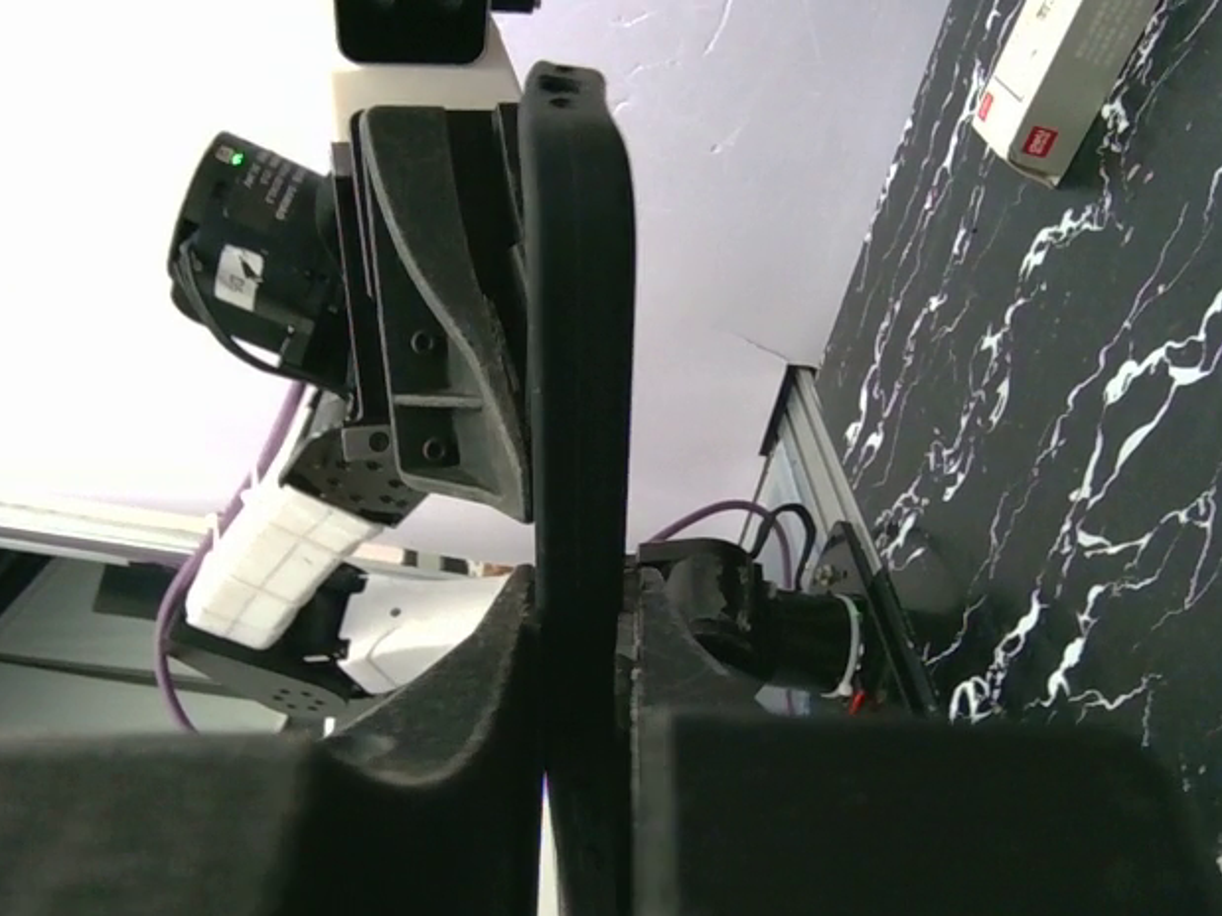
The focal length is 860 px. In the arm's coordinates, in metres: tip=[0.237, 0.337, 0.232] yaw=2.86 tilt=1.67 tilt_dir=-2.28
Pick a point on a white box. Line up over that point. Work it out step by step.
White box: pixel (1070, 40)
Spot straight below the gripper: right of the picture
Error right in the picture ≈ 0.141 m (as if seen from straight overhead; perspective puts the point's pixel left of the landing spot)
Error up in the picture ≈ 0.283 m
Picture right, in the arm's axes = (cos(yaw), sin(yaw)) = (cos(2.86), sin(2.86)) = (-0.961, 0.278)
Picture up, in the arm's axes = (-sin(yaw), cos(yaw)) = (-0.278, -0.961)
Move = error right × picture right + error up × picture up = 0.141 × (-0.961, 0.278) + 0.283 × (-0.278, -0.961) = (-0.214, -0.233) m
New position = tip + move = (0.237, 0.337) + (-0.214, -0.233) = (0.023, 0.104) m
Distance to move = √((-0.214)² + (-0.233)²) = 0.316 m
Lined up before moving (within 0.02 m)? 0.316 ≥ 0.02, so no
